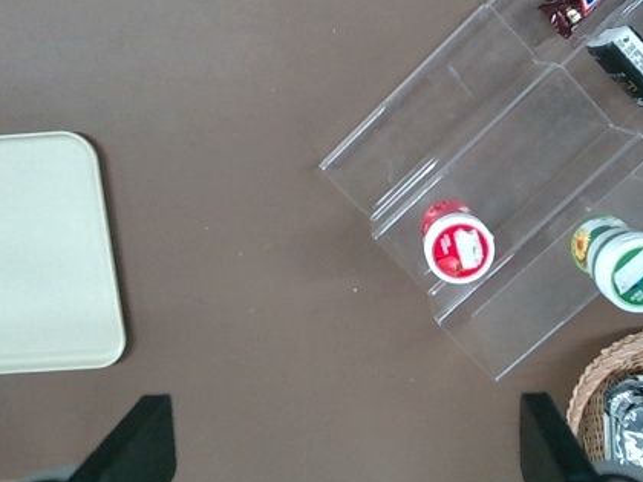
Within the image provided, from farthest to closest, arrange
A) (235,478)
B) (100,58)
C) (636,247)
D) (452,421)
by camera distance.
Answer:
(235,478)
(452,421)
(100,58)
(636,247)

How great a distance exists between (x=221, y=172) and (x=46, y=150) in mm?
177

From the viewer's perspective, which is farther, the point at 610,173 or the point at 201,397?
the point at 201,397

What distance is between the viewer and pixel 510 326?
24.08 inches

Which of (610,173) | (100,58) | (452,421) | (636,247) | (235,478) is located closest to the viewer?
(636,247)

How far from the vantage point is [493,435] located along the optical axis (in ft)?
2.20

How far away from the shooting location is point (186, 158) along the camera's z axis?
637mm

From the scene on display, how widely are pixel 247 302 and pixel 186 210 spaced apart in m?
0.12

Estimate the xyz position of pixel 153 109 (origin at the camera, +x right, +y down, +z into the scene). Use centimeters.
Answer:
(-16.8, -13.4, 62.9)

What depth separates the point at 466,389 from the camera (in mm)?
662

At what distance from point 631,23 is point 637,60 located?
0.14 meters

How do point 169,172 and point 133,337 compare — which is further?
point 133,337

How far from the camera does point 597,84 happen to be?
1.858 feet

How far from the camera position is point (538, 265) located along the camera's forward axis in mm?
577

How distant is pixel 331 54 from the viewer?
59.1 cm

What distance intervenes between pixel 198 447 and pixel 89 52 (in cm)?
43.7

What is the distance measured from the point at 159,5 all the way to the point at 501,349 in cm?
48.6

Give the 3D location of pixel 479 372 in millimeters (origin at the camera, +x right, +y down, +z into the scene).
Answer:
(172, 143, 658)

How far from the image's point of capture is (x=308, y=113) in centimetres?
60.9

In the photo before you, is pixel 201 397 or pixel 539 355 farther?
pixel 201 397

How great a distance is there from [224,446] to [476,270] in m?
0.41

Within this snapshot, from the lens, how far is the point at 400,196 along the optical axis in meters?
0.61

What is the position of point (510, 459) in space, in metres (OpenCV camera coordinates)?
(0.207, 0.239, 0.670)
